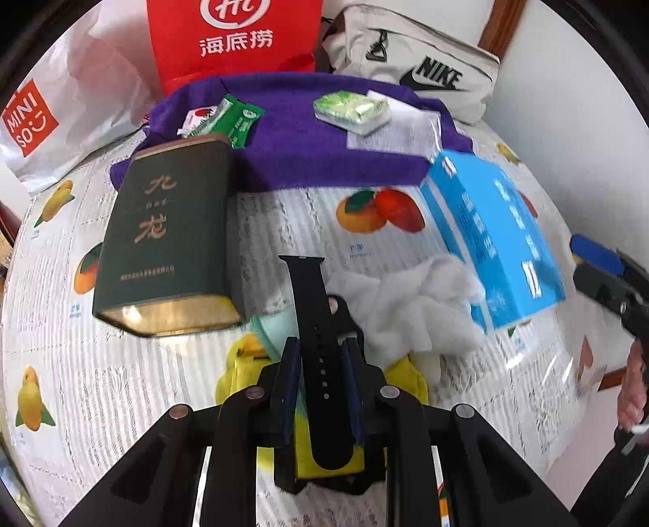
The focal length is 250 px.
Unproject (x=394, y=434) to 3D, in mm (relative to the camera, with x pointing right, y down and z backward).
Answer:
(22, 44, -60)

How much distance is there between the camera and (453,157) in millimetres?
173

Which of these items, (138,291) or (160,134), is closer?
(138,291)

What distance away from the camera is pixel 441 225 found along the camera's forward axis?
203 millimetres

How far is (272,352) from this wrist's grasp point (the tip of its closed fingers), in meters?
0.027

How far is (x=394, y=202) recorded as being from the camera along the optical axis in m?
0.213

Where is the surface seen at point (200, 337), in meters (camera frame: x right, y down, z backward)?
(-0.077, 0.036, -0.145)

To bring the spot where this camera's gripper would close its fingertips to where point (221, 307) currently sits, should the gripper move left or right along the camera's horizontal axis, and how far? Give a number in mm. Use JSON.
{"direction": "left", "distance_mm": 47}

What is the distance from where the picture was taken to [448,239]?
0.197 metres

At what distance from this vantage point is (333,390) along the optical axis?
0.107 meters

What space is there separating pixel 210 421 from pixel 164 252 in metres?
0.076

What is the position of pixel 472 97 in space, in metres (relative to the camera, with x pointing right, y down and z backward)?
(0.276, -0.335, -0.293)

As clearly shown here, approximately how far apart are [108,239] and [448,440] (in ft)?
0.577

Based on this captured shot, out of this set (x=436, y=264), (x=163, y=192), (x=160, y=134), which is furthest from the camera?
(x=160, y=134)

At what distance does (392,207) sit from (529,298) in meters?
0.139

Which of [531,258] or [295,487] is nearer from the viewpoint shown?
[295,487]

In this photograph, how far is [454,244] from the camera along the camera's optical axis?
0.187 m

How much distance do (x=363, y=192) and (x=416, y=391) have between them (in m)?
0.168

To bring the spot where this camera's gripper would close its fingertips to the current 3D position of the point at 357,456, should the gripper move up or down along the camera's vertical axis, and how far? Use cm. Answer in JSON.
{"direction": "down", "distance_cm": 5.2}

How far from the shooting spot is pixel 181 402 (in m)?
0.125

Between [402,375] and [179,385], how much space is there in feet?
0.447

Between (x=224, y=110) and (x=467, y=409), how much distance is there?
1.036 feet

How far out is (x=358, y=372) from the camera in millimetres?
91

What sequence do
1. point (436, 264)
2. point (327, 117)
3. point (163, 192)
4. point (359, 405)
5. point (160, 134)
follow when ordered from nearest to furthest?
point (359, 405)
point (163, 192)
point (436, 264)
point (160, 134)
point (327, 117)

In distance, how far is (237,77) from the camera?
240 mm

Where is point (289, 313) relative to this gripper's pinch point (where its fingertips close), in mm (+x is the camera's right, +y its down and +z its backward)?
(-19, -15, -19)

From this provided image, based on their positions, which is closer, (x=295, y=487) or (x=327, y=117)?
(x=295, y=487)
